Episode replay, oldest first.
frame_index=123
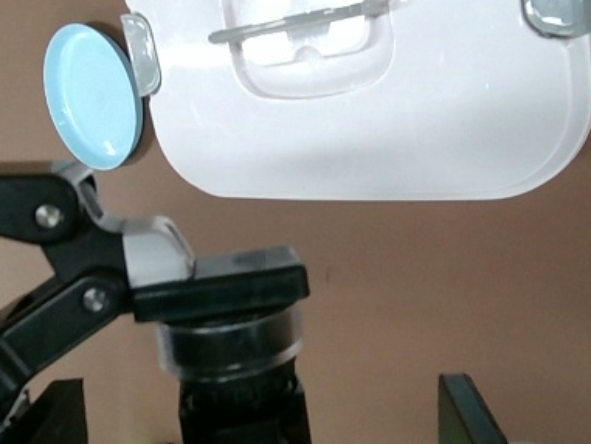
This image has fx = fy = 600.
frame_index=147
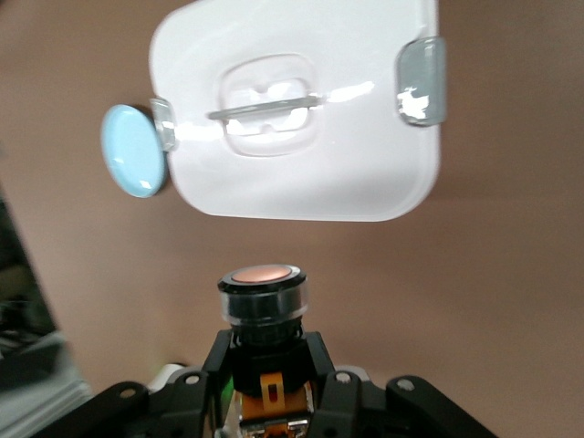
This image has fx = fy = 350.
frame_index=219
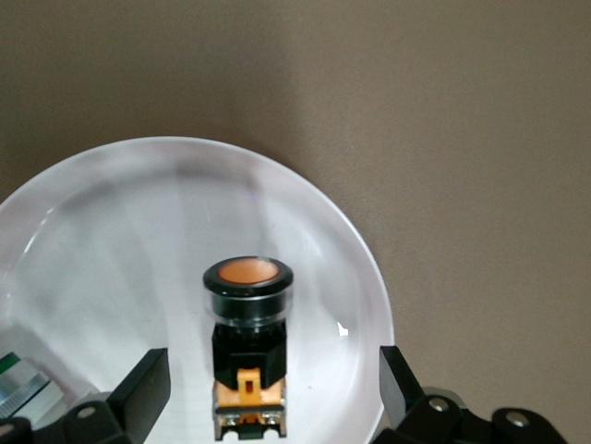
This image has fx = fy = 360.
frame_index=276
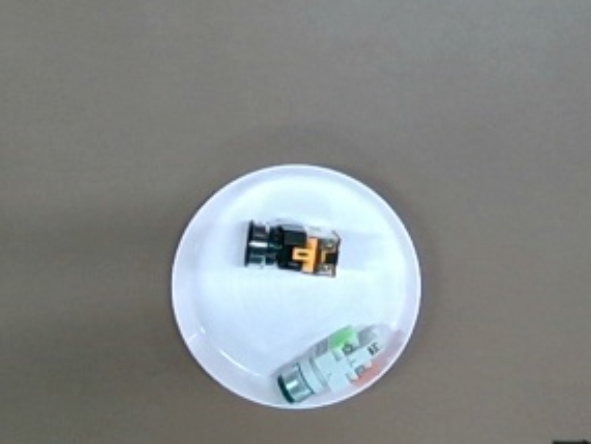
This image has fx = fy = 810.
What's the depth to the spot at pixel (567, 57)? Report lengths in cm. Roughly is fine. 58 cm
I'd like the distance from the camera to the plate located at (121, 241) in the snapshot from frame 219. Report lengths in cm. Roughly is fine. 16 cm
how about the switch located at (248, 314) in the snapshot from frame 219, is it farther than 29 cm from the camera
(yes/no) no
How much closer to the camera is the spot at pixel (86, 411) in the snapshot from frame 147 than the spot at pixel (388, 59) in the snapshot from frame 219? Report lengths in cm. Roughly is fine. 6 cm
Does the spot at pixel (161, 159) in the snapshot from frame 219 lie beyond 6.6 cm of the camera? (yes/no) yes
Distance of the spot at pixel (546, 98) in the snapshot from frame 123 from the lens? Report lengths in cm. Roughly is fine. 31 cm
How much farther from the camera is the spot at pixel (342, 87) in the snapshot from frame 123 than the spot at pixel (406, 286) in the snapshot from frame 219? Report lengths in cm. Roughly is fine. 21 cm
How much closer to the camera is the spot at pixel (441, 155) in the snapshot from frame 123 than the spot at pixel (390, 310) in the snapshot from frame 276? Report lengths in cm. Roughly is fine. 25 cm
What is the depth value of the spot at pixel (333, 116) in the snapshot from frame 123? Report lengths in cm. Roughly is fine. 39 cm
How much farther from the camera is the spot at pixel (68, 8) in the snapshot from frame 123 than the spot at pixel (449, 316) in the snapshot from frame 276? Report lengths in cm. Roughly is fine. 12 cm
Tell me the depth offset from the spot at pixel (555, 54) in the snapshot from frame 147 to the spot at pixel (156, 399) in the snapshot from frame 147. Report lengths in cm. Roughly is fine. -24 cm
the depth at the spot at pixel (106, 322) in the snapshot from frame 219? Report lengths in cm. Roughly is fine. 16 cm
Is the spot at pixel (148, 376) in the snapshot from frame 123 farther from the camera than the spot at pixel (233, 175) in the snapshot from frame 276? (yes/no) yes
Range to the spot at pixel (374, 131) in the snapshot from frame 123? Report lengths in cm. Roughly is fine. 38 cm
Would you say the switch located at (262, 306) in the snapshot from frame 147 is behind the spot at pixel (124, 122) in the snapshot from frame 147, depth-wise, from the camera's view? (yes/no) no
